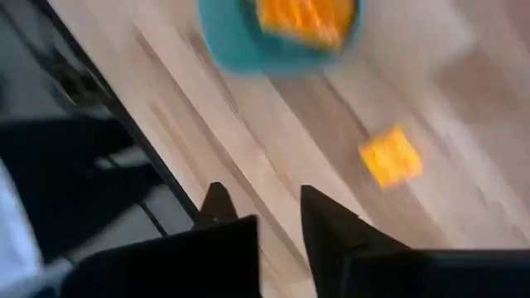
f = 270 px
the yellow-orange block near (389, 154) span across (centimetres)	3.4
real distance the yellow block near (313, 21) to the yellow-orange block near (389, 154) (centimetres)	10.7
